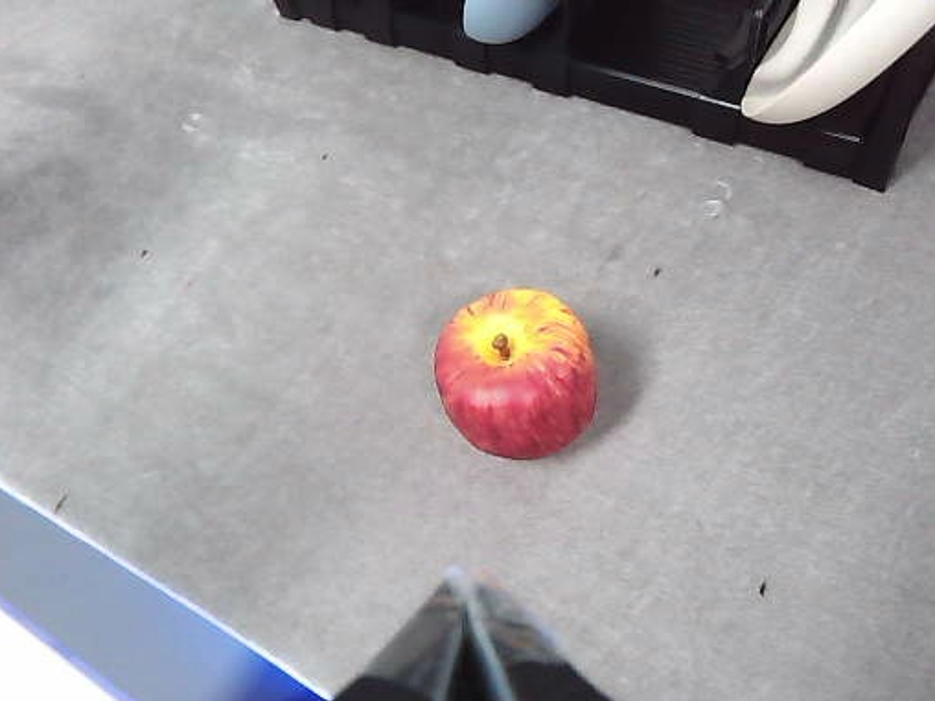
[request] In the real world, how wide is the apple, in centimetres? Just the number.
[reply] 6.7
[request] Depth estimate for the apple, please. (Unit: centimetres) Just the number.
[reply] 33.7
